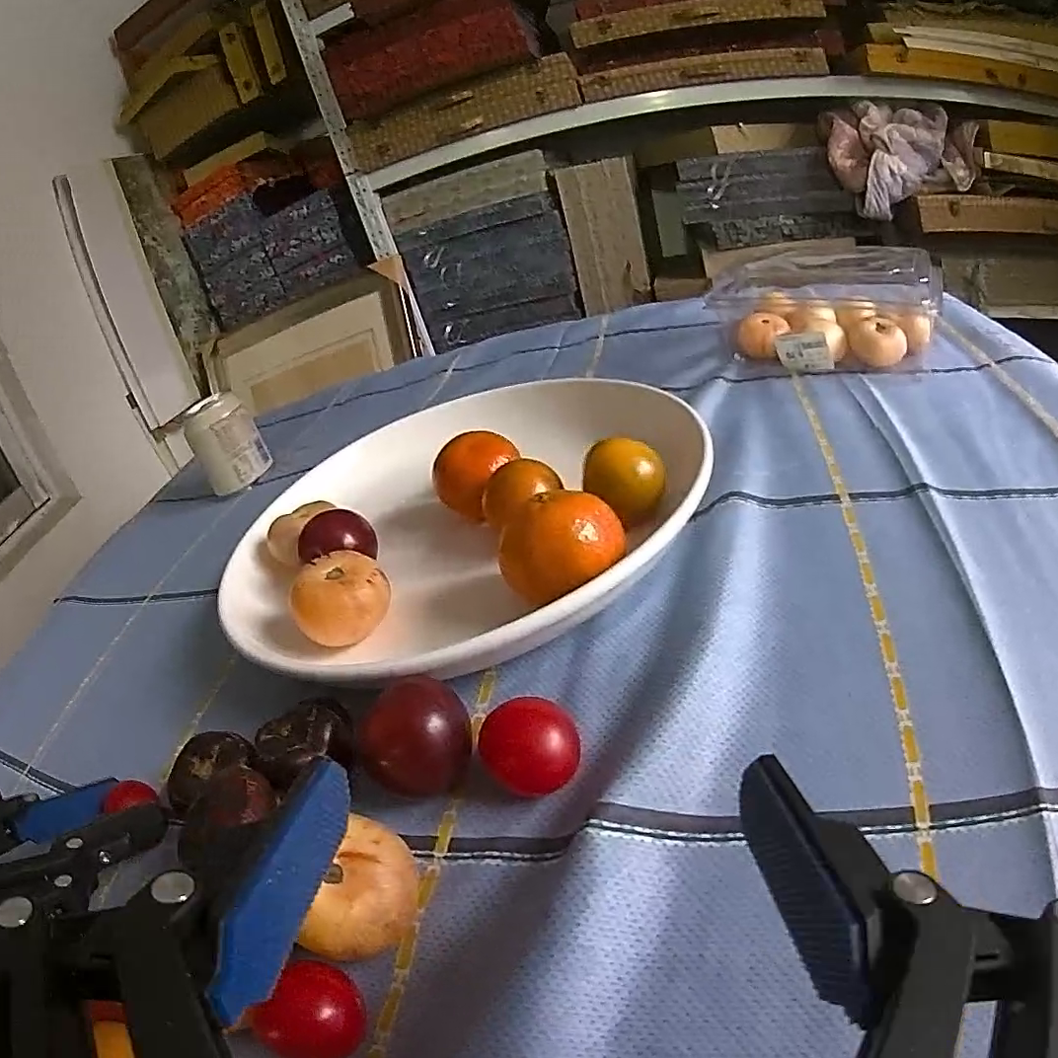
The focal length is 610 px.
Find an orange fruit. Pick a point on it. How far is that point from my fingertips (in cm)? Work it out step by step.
Where the fingertips would meet: pixel (546, 775), depth: about 12.9 cm
Orange fruit: pixel (461, 473), depth: about 29.7 cm
Forward = object depth - fingertip depth = 29.7 - 12.9 = 16.8 cm
Right of the fingertips: about -4.1 cm
Down from the fingertips: about -10.4 cm
Total distance = sqrt(forward^2 + right^2 + down^2) = sqrt(16.8^2 + (-4.1)^2 + (-10.4)^2) = 20.2 cm
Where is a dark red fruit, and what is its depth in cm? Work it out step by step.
Pixel: (416, 744)
Edges: (415, 676), (415, 795)
Span in pixels = 795 - 676 = 119 px
True span: about 3.9 cm
Depth = focal length * true span / span in pixels = 610 * 3.9 / 119 = 20.0 cm
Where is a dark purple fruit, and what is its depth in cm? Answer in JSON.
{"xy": [214, 749], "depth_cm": 21.9}
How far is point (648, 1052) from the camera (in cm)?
12.0
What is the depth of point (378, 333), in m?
1.309
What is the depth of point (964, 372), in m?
0.333
